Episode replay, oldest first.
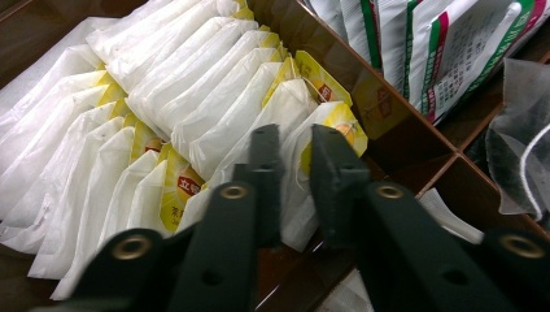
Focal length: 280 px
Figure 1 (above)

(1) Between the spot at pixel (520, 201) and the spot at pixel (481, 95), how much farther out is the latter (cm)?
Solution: 2.6 cm.
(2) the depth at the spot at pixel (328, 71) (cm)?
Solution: 11.1 cm.
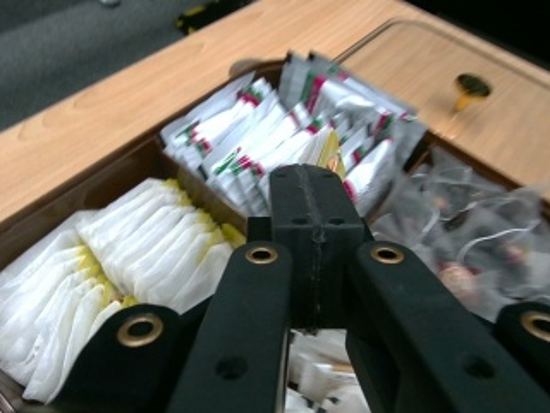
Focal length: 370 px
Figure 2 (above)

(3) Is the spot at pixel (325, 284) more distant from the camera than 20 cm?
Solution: No.
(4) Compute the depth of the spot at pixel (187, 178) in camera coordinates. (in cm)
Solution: 21.8 cm.
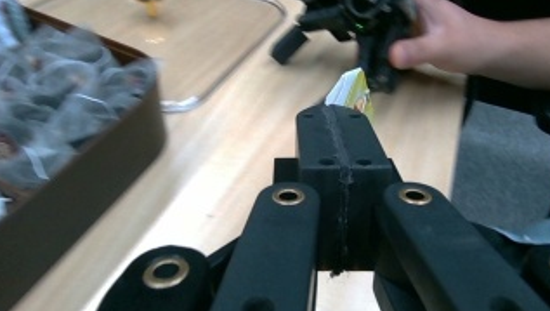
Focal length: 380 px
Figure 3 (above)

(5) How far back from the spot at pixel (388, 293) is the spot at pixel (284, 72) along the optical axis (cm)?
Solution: 31.1 cm.
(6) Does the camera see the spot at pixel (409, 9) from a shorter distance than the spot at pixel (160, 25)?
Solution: Yes.
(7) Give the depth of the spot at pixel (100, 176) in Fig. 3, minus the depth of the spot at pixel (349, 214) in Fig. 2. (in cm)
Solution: 14.7 cm.
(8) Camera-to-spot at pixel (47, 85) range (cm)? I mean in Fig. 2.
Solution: 132.1 cm.
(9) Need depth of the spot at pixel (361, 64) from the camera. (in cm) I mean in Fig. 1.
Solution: 9.6 cm.
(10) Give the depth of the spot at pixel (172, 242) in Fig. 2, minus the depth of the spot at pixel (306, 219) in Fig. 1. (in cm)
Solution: 10.4 cm.
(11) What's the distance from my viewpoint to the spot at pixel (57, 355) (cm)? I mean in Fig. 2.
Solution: 16.1 cm.
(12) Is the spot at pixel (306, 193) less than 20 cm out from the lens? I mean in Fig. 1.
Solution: Yes.
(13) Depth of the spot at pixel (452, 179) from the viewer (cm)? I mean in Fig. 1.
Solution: 9.5 cm.
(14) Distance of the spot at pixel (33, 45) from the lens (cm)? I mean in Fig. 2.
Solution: 142.9 cm.
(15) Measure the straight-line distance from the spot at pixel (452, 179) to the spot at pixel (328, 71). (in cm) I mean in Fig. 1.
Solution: 5.9 cm.
